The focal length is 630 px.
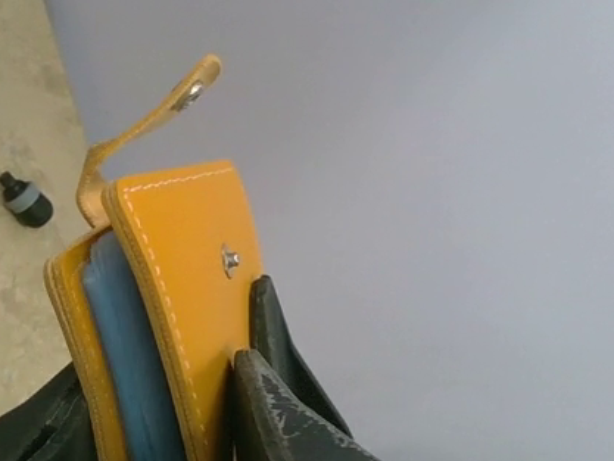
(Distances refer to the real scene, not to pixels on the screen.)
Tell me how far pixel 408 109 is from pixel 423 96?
2.0 cm

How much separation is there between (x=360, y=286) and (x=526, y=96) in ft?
0.858

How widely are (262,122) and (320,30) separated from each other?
0.124 meters

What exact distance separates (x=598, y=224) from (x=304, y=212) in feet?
0.989

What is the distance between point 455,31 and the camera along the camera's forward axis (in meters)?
0.708

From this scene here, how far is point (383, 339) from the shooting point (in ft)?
2.405

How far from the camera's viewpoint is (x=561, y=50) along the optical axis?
2.244 feet

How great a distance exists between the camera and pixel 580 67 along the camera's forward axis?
68.0 cm

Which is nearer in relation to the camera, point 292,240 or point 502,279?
point 502,279

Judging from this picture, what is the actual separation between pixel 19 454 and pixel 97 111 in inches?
32.43

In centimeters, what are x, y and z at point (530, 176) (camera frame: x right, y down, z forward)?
(22.4, -5.5, 69.1)

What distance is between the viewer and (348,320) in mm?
745

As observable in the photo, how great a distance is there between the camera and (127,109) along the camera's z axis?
826 millimetres

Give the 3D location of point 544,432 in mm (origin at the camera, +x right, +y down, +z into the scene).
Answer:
(242, 210, 692)

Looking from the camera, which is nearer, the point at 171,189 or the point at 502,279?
the point at 171,189

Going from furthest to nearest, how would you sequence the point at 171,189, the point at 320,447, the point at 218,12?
the point at 218,12 → the point at 171,189 → the point at 320,447

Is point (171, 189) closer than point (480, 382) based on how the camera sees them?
Yes

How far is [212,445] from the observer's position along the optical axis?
0.115 m

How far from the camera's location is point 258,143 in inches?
30.45

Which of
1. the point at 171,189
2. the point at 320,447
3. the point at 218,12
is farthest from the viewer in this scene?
the point at 218,12

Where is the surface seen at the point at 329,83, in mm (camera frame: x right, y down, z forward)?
(22, -168, 747)

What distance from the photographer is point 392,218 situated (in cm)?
72.9

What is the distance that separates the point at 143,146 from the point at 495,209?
436mm
